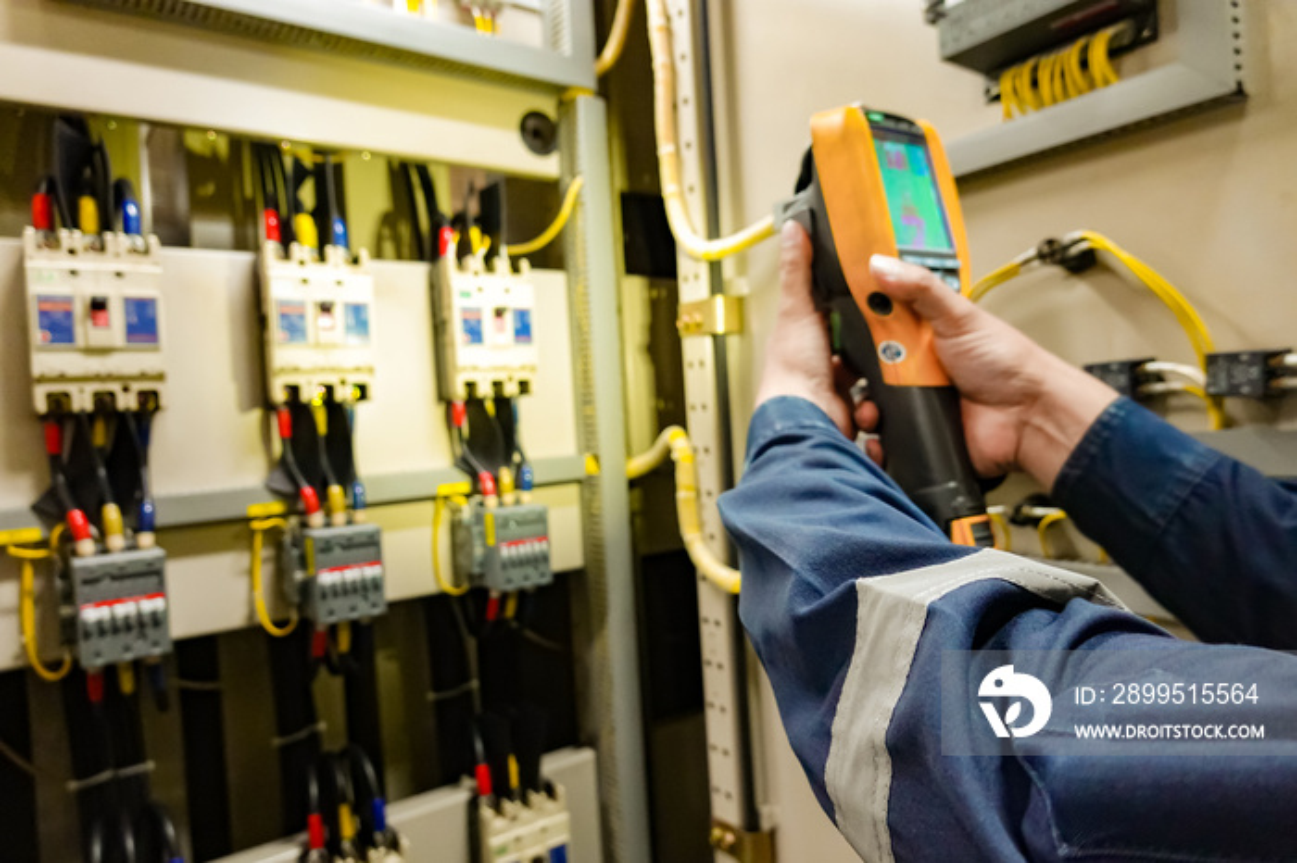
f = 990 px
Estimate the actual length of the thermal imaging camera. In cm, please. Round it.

approx. 29cm

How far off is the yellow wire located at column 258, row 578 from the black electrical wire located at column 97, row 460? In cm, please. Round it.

approx. 15cm

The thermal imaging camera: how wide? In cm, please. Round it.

approx. 9cm

